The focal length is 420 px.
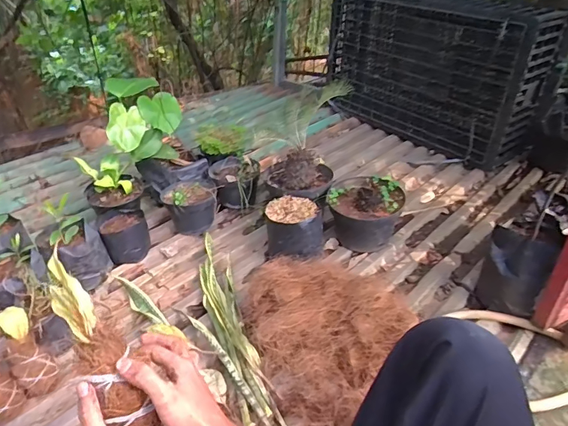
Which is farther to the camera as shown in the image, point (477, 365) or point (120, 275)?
point (120, 275)

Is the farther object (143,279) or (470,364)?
(143,279)

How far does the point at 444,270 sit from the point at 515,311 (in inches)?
9.03

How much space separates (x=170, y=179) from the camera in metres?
1.29

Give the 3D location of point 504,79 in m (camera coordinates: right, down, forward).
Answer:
(0.711, -0.432, 1.378)

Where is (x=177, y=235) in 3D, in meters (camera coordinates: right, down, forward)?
(-0.321, 0.068, 1.269)

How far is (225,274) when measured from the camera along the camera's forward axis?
1.11 meters

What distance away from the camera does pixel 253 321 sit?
88.9 cm

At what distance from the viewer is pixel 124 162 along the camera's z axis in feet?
4.33

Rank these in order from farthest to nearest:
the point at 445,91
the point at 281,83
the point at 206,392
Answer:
the point at 281,83
the point at 445,91
the point at 206,392

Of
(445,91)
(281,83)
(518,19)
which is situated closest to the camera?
(518,19)

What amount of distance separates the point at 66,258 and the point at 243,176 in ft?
1.90

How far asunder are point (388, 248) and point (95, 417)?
0.95m

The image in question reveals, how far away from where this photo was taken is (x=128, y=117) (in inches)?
48.07

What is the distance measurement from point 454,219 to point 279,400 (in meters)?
0.81

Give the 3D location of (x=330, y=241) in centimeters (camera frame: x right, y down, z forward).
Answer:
(13.2, 8.2, 122.2)

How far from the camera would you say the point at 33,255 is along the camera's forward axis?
1.02 meters

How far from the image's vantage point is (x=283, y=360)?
2.797ft

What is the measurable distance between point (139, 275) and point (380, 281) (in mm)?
638

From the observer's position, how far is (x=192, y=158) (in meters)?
1.44

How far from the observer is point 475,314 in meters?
0.99

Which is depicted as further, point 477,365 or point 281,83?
point 281,83

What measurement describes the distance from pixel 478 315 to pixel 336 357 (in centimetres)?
37.1
